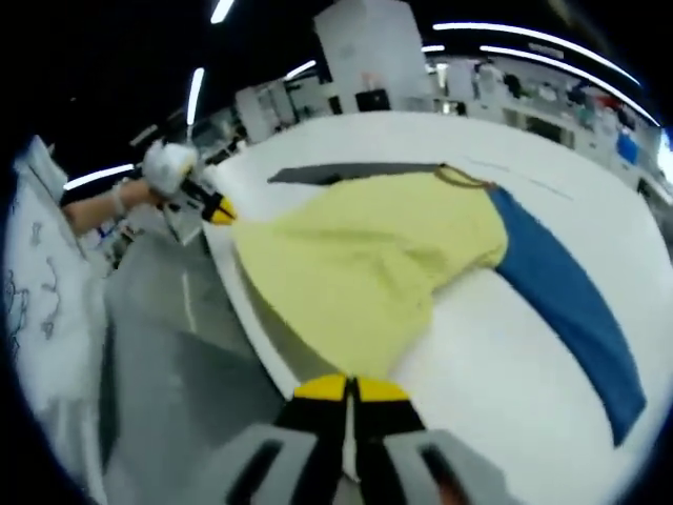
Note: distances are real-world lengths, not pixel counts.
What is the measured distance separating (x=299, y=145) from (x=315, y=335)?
92.7cm

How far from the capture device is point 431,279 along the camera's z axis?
0.217 metres

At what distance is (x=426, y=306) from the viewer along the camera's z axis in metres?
0.197

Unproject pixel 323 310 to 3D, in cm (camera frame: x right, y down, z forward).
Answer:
(-2.1, 3.7, 20.1)

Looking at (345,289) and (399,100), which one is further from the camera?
(399,100)

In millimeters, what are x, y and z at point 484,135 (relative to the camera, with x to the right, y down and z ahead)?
(492, -486, 562)

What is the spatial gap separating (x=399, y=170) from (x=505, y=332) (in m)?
0.386

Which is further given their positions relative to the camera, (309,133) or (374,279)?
(309,133)

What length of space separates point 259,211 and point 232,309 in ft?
0.865

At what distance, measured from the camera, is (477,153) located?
0.450 m

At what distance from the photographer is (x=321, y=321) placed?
19.2 cm

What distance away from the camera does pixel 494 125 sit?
25.64 inches

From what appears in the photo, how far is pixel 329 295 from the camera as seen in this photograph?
8.49 inches

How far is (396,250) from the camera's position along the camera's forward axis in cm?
23.9

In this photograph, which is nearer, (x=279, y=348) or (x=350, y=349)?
(x=350, y=349)

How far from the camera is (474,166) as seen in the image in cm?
39.8

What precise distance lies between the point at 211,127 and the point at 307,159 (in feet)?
19.349

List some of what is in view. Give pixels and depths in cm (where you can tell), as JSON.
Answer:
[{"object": "grey sleeve", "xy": [347, 172], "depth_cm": 48.6}, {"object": "garment", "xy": [367, 262], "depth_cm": 23.8}, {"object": "blue sleeve", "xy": [568, 294]}, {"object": "table", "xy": [505, 368], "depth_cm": 14.7}]
